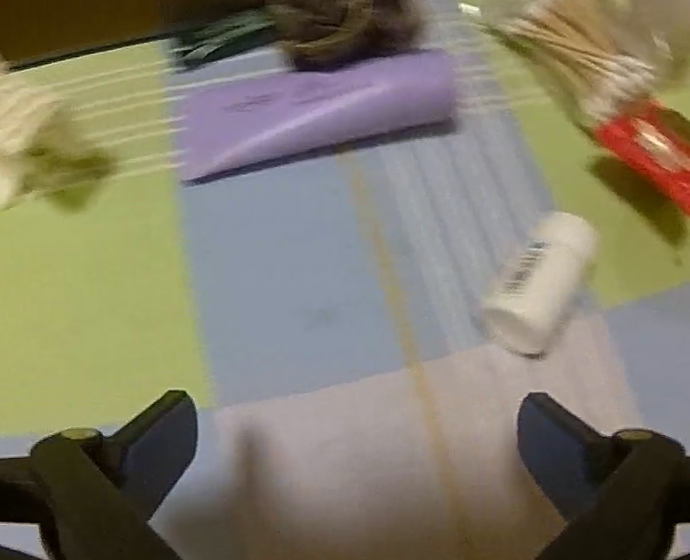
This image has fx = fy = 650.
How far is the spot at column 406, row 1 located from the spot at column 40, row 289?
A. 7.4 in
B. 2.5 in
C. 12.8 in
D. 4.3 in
A
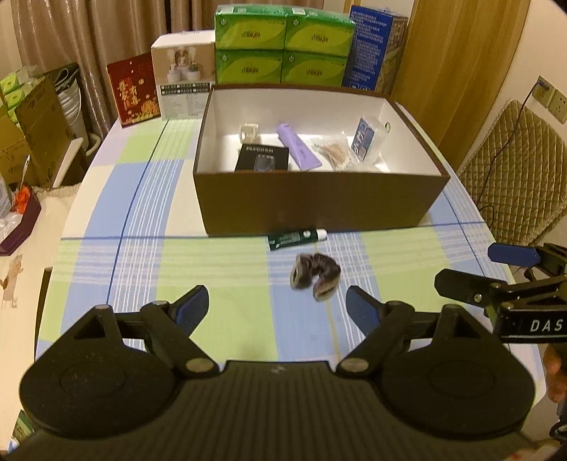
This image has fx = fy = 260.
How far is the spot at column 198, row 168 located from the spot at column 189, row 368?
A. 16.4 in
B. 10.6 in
B
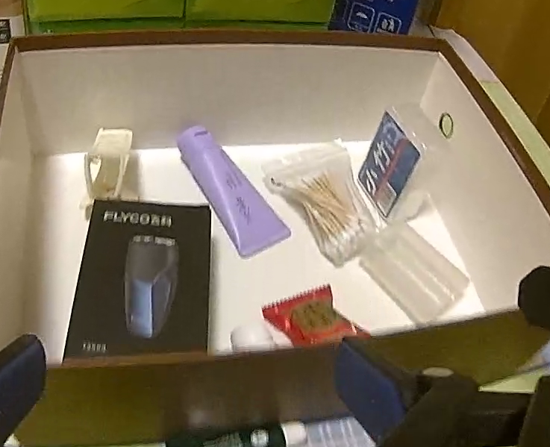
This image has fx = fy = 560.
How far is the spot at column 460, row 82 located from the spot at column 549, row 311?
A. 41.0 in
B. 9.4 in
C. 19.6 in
B
